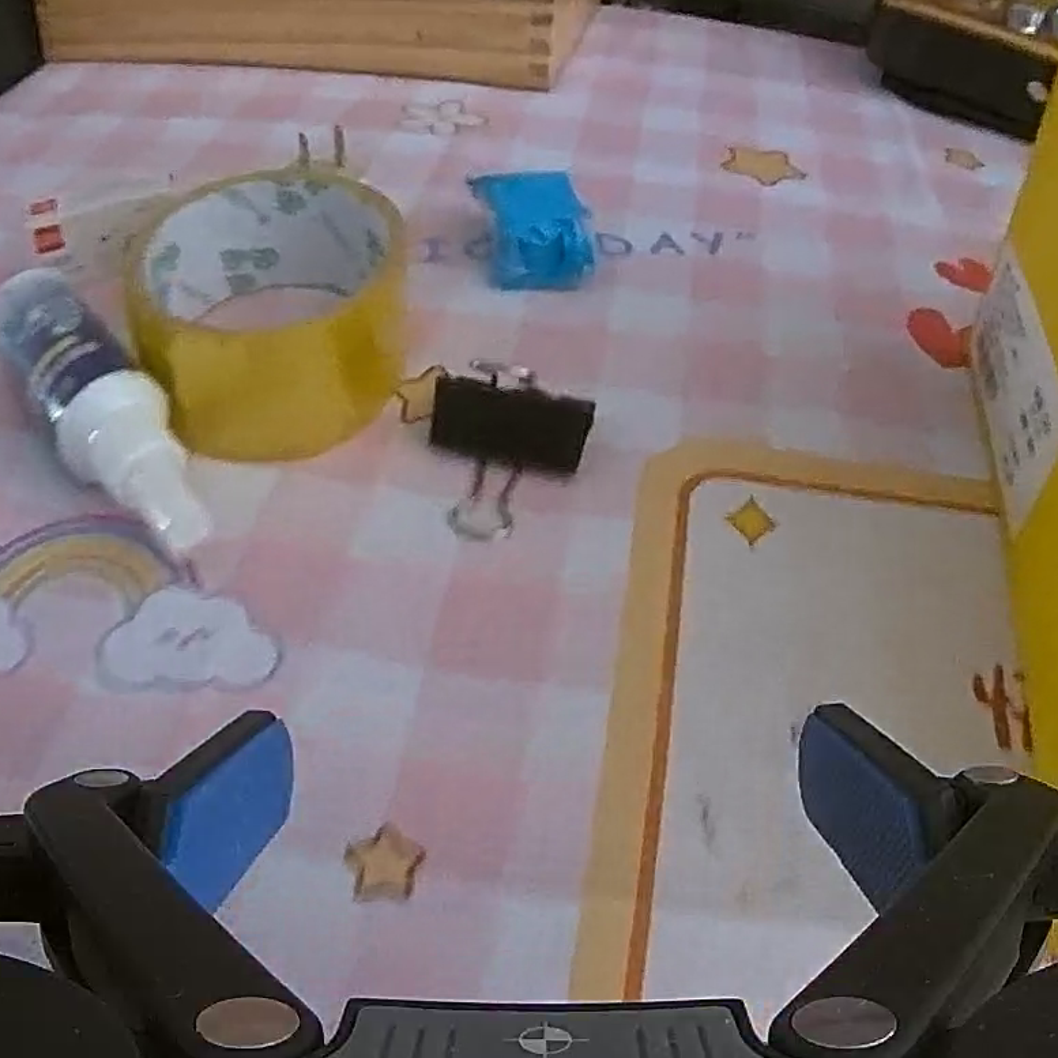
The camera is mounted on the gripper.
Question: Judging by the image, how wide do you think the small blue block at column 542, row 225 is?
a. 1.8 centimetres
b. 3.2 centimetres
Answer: b

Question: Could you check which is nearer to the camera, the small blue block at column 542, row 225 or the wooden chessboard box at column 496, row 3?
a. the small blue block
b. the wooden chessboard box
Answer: a

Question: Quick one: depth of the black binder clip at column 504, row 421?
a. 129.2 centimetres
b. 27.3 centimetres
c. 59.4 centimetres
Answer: b

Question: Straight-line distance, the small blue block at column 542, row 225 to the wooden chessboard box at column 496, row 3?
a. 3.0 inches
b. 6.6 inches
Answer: b

